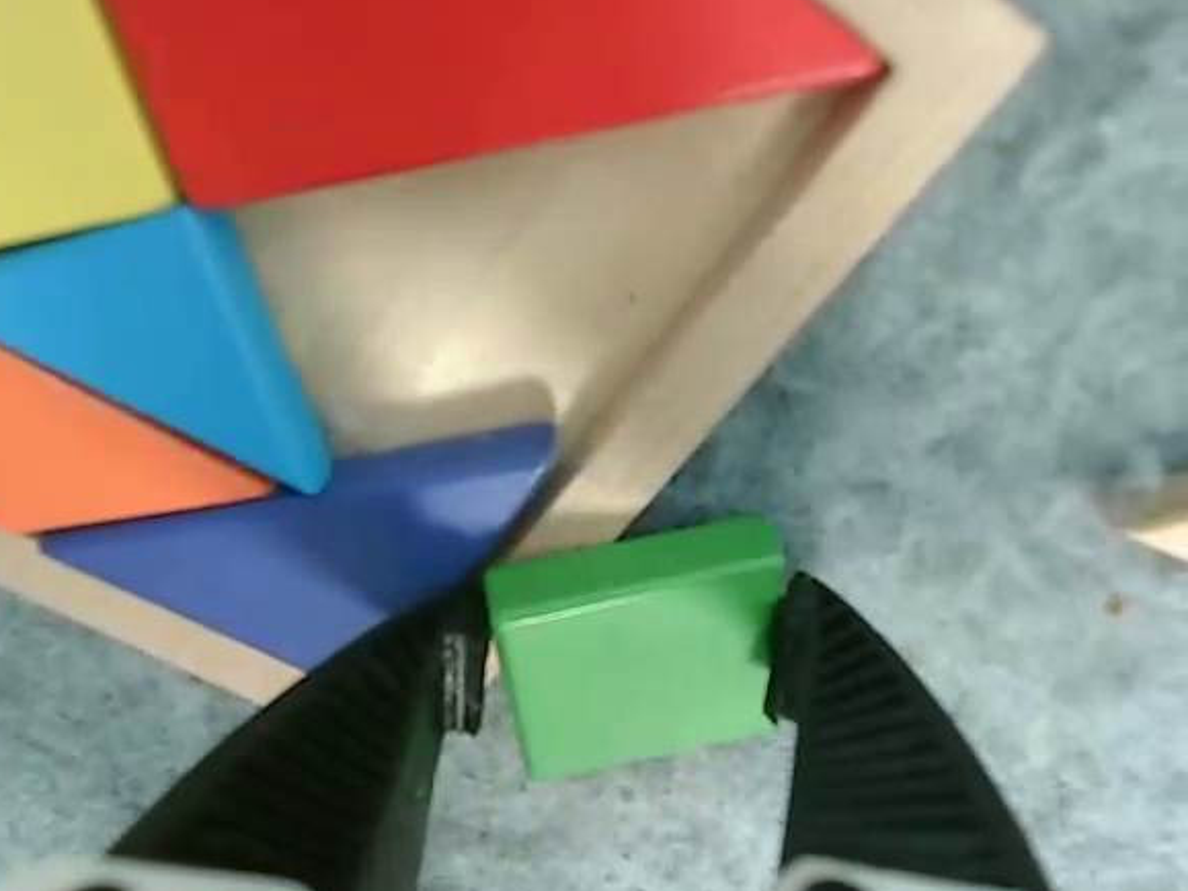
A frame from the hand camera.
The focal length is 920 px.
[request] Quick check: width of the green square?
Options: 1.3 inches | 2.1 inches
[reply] 1.3 inches
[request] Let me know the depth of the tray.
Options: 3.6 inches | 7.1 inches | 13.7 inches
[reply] 3.6 inches
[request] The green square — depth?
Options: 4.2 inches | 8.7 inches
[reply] 4.2 inches
